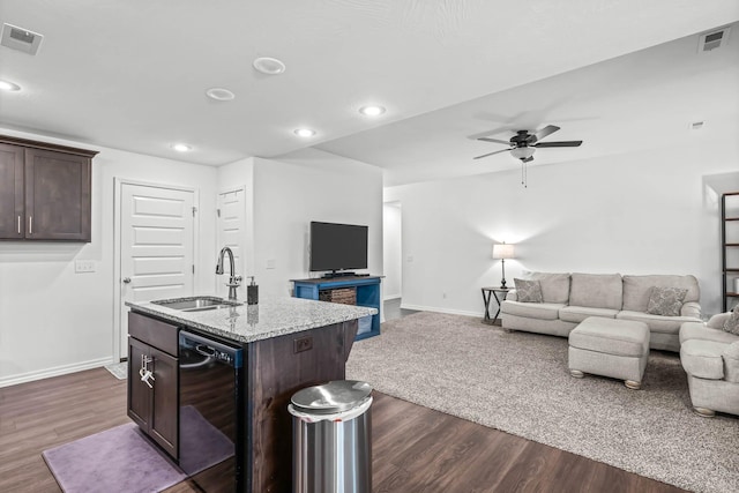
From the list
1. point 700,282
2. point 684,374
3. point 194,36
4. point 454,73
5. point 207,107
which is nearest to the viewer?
point 194,36

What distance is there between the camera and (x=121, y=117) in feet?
10.3

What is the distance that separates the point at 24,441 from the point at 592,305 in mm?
6177

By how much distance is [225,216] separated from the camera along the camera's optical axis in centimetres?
478

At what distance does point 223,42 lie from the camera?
1990 millimetres

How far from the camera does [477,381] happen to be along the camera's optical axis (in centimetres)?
341

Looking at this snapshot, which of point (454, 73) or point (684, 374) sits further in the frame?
point (684, 374)

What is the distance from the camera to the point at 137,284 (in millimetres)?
4242

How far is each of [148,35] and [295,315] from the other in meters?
1.71

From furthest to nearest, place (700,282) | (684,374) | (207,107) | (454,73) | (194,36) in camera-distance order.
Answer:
(700,282) > (684,374) > (207,107) > (454,73) > (194,36)

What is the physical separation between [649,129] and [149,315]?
537 centimetres

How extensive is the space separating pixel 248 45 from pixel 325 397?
192 cm

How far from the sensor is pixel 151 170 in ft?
14.4

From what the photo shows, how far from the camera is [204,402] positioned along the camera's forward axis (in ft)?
5.90

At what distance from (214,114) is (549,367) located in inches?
161

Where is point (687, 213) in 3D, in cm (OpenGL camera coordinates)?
(434, 46, -489)

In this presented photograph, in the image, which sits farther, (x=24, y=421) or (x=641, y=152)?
(x=641, y=152)

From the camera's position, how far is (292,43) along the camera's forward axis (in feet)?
6.54

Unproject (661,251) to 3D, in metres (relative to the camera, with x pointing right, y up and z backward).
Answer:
(4.12, -0.07, -5.07)

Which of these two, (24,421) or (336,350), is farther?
(24,421)

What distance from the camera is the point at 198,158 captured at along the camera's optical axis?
455cm

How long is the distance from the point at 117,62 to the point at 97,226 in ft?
8.05

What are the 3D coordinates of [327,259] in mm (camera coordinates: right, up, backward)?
(-590, -178, -5020)
